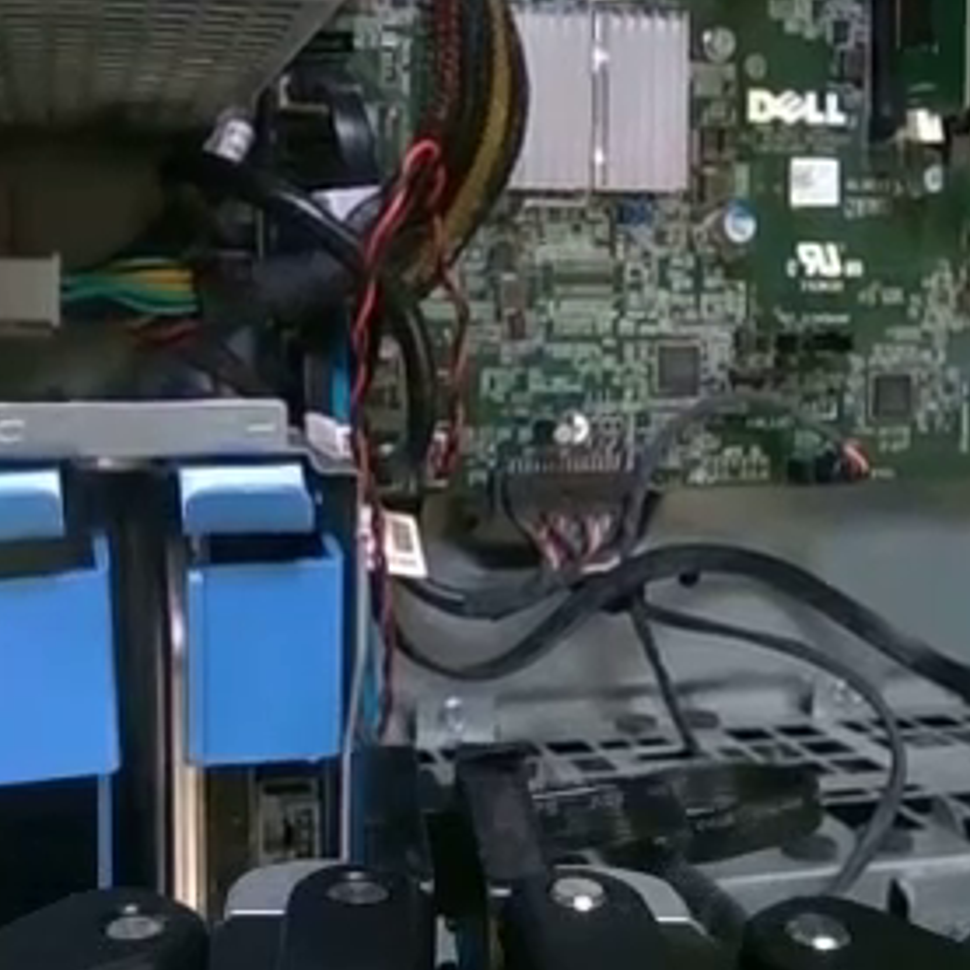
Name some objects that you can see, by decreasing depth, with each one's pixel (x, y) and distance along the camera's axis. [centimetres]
1. black cable: [649, 460]; 32.7 cm
2. black cable: [873, 835]; 26.1 cm
3. black cable: [264, 190]; 23.8 cm
4. blue plastic latch: [264, 590]; 17.8 cm

